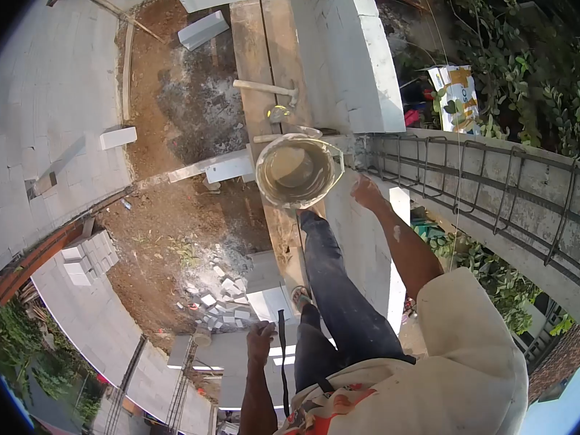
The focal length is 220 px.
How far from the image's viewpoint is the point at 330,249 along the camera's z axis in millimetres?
682

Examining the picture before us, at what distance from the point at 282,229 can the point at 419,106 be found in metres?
2.352

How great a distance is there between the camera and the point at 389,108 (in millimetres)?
694

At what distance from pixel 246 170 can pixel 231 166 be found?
0.083m

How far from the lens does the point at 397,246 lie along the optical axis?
415 mm

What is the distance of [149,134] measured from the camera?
7.737ft

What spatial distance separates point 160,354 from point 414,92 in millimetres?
7258

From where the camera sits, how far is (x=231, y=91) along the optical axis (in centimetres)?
236.1

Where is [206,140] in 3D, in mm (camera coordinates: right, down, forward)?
(-1064, -967, 2563)

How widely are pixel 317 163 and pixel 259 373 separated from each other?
820 mm

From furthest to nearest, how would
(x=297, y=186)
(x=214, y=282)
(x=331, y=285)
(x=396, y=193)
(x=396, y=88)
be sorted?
(x=214, y=282) > (x=297, y=186) > (x=396, y=193) > (x=396, y=88) > (x=331, y=285)

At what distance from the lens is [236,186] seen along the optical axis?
270.6 cm

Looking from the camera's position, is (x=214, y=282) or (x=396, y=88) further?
(x=214, y=282)

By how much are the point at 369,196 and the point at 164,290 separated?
12.526 ft

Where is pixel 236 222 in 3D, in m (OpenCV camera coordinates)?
(-0.697, 0.064, 2.850)

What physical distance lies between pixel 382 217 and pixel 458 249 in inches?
75.68

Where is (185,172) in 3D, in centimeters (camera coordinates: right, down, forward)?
(-93.8, -40.3, 182.1)

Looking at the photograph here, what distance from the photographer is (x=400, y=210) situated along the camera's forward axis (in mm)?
851

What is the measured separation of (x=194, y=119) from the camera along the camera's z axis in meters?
2.373

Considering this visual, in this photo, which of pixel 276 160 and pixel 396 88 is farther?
pixel 276 160

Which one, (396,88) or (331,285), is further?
(396,88)

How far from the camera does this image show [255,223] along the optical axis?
9.471 feet

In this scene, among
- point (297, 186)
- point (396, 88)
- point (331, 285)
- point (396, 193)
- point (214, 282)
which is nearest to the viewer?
point (331, 285)
